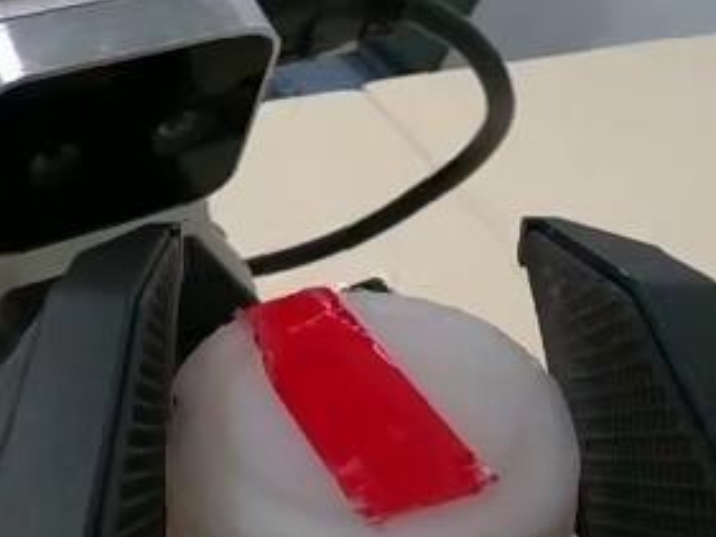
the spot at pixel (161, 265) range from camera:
0.086 m
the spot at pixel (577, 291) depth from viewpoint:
0.092 m
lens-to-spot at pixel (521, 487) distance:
0.084 m
